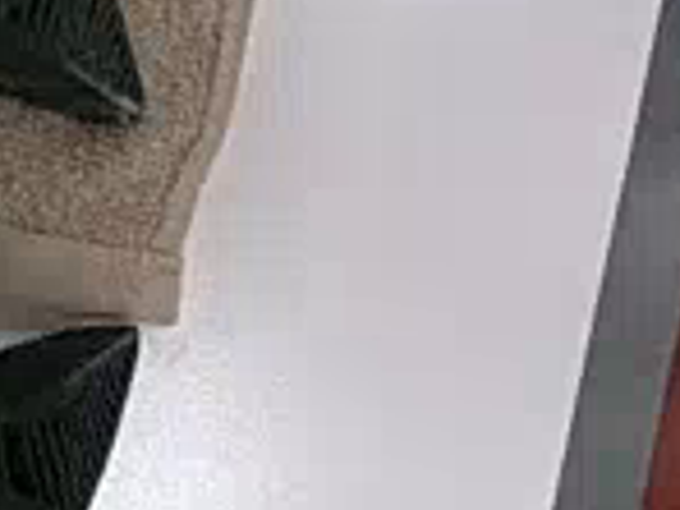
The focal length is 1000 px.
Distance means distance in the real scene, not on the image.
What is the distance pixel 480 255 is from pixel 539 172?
0.118ft

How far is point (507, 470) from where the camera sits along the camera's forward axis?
0.995ft

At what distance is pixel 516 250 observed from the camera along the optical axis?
296 mm

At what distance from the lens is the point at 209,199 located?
22.2 cm

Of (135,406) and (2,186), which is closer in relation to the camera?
(2,186)

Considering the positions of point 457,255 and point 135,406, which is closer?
point 135,406

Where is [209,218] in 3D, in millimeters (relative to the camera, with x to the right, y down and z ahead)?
(-27, -8, 223)

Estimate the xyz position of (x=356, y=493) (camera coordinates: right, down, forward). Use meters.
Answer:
(0.005, 0.061, 0.261)

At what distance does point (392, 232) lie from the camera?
0.261 metres

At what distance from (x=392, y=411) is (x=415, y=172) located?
6.4 cm

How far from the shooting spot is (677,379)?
2.065m

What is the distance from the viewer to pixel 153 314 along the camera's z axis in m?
0.211

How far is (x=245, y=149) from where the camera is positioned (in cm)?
22.7

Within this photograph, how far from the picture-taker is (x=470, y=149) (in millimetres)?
278

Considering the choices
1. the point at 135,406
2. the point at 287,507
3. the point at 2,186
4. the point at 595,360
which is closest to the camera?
the point at 2,186

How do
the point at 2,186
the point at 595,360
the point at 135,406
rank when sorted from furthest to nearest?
the point at 595,360
the point at 135,406
the point at 2,186

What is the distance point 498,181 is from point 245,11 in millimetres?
100

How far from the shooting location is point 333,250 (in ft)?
0.813

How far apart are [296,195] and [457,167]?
0.186 feet

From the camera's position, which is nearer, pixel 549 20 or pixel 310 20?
pixel 310 20

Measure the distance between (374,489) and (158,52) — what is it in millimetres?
127

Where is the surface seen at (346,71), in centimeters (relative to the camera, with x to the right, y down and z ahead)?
(0.2, -4.5, 24.4)
